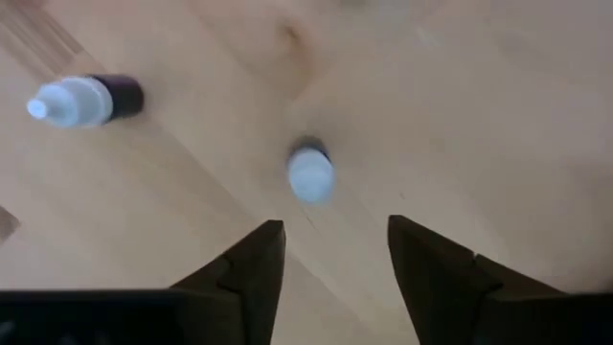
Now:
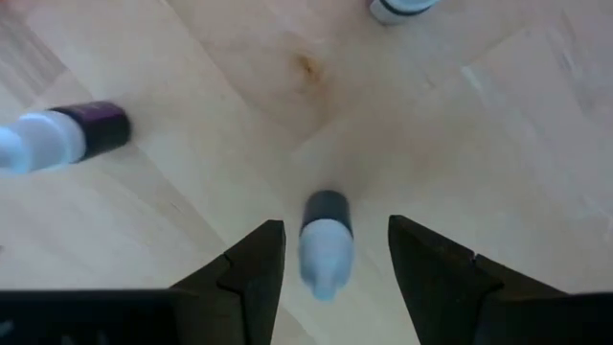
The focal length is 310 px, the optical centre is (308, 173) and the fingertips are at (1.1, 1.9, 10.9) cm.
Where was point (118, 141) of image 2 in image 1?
[134, 108]
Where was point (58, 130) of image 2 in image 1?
[94, 91]
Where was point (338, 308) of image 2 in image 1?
[331, 239]
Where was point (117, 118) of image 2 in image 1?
[133, 87]
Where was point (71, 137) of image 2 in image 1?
[104, 98]
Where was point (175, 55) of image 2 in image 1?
[180, 30]
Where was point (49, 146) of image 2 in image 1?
[89, 103]
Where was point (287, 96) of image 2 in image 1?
[277, 62]
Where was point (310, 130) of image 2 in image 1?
[298, 89]
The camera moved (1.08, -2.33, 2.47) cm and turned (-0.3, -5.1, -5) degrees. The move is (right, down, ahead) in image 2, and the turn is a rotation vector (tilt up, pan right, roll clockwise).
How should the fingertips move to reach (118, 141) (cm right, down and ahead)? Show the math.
Match in image 1: (134, 108)
Lens distortion: small
Corrected for the turn = (134, 108) rotated by (0.3, 5.1, 5) degrees = (174, 96)
Shift in x = 174 - 118 = 56 px
Pixels from centre = 174 - 308 = -134 px
Depth = (focal length · move right - pixels from centre · move ahead) / shift = (310 · 1.08 - (-134) · 2.47) / 56 = (334.8 - (-330.98)) / 56 = 665.78 / 56 = 11.9 cm
Right of the camera = (x - centre x) · depth / focal length = (118 - 308) · 11.9 / 310 = -7.3 cm
Down from the camera = (y - centre y) · depth / focal length = (141 - 173) · 11.9 / 310 = -1.2 cm
Offset = (right, down, depth) - fingertips = (-7.3, -1.2, 11.9) - (1.1, 1.9, 10.9) = (-8.4, -3.1, 1.0) cm
Between the fingers? no
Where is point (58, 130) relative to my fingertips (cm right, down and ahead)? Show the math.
Match in image 1: (94, 91)
Lens distortion: small
Corrected for the turn = (94, 91) rotated by (0.3, 5.1, 5) degrees = (140, 77)
Shift in x = 140 - 58 = 82 px
Pixels from centre = 140 - 308 = -168 px
Depth = (focal length · move right - pixels from centre · move ahead) / shift = (310 · 1.08 - (-168) · 2.47) / 82 = (334.8 - (-414.96)) / 82 = 749.76 / 82 = 9.1 cm
Right of the camera = (x - centre x) · depth / focal length = (58 - 308) · 9.1 / 310 = -7.3 cm
Down from the camera = (y - centre y) · depth / focal length = (130 - 173) · 9.1 / 310 = -1.3 cm
Offset = (right, down, depth) - fingertips = (-7.3, -1.3, 9.1) - (1.1, 1.9, 10.9) = (-8.4, -3.2, -1.8) cm
Between the fingers? no
